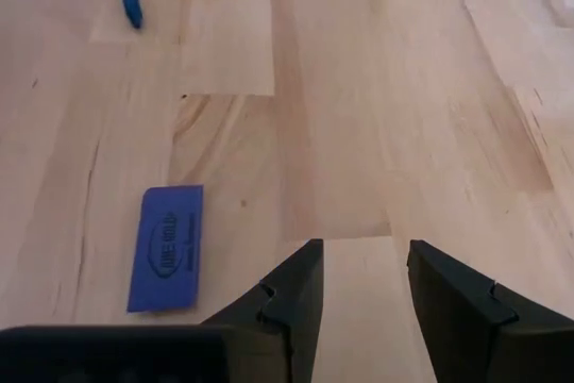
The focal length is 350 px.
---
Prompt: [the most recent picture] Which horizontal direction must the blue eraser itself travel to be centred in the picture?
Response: Right.

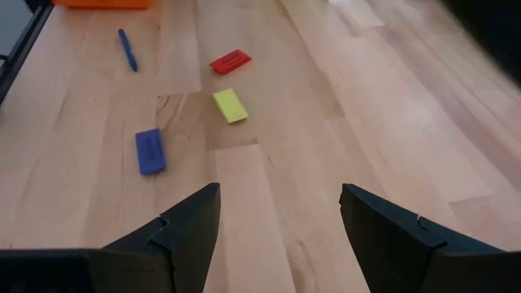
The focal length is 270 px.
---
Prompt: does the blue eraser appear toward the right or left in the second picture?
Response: Left.

